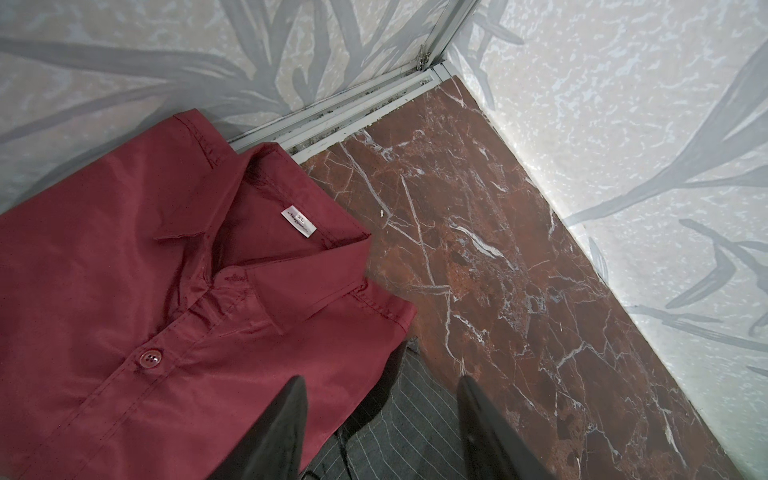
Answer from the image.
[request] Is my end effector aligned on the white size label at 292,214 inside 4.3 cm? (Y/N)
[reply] N
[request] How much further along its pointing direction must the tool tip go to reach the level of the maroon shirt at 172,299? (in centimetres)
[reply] That'd be 9.7 cm.
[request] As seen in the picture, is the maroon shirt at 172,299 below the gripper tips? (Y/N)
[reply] N.
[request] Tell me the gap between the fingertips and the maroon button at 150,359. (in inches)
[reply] Close to 7.1 in.
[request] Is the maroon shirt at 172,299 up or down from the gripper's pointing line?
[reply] You'd move down.
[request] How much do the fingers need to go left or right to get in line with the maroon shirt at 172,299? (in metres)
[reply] 0.151 m to the left or so.
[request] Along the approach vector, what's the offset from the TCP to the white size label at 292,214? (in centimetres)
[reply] Looks like 17.9 cm.
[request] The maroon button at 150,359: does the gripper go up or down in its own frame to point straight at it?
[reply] Shift down.
